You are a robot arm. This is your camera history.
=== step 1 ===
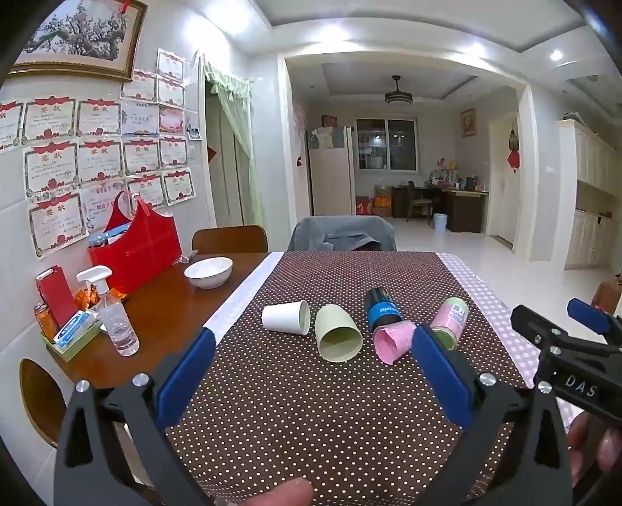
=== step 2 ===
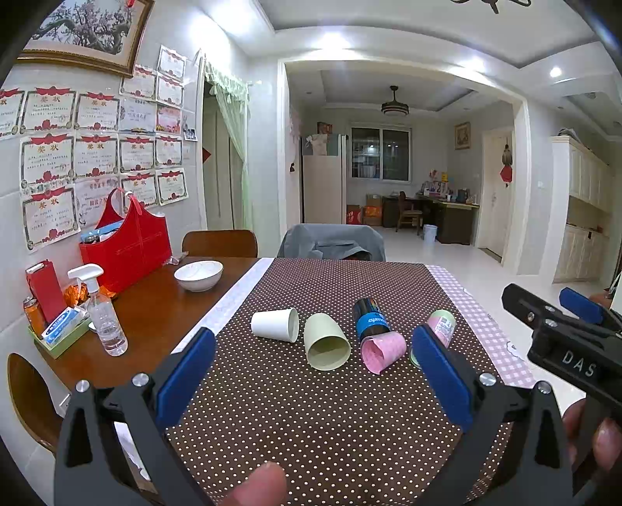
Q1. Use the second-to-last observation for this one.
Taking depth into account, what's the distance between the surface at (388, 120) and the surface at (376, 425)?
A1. ~541.6 cm

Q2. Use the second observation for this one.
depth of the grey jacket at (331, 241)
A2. ~116.9 cm

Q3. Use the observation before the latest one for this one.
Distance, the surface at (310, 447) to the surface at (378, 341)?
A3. ~23.0 cm

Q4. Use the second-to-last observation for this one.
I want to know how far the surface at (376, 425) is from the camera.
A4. ~27.3 cm

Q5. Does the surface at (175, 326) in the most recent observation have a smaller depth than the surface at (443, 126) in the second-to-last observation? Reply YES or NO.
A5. YES

